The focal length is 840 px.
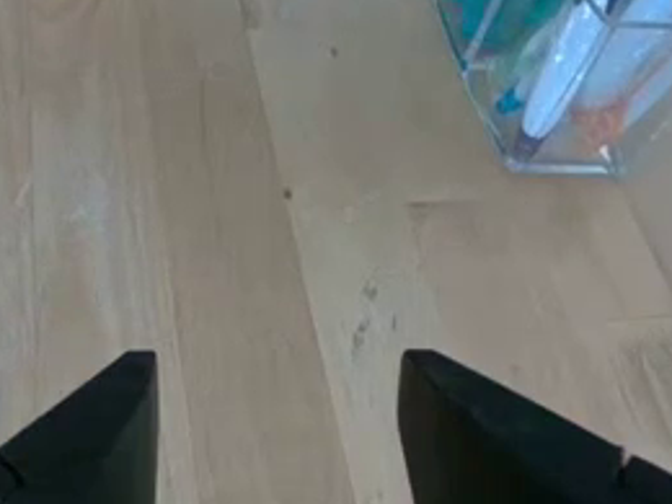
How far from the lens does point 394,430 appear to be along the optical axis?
0.896ft

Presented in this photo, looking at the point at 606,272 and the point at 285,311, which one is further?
the point at 606,272

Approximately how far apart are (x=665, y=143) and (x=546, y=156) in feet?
0.230

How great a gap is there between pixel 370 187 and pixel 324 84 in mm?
56

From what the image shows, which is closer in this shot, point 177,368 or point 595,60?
point 177,368

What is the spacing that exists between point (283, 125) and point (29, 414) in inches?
6.05

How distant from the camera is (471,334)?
302 mm

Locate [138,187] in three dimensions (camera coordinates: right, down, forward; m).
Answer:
(-0.074, -0.024, 0.301)

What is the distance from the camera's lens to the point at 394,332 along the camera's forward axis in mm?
294

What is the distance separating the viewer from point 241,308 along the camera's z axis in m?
0.283

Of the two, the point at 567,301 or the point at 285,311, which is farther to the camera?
the point at 567,301

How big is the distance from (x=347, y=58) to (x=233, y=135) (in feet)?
0.234

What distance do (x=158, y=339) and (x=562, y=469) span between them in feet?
0.686

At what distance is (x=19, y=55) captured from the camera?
1.061ft

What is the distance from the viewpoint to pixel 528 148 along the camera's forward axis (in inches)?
13.43

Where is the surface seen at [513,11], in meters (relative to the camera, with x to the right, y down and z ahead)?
(0.067, -0.094, 0.338)

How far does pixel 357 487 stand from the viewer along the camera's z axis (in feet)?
0.851

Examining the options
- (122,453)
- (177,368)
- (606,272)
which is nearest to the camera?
(122,453)

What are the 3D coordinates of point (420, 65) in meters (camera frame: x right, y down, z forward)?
(0.035, -0.081, 0.374)

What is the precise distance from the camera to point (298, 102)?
0.345m

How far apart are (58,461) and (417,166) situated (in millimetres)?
281

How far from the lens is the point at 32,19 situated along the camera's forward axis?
1.103ft

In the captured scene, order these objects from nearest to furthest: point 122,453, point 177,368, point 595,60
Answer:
point 122,453, point 177,368, point 595,60
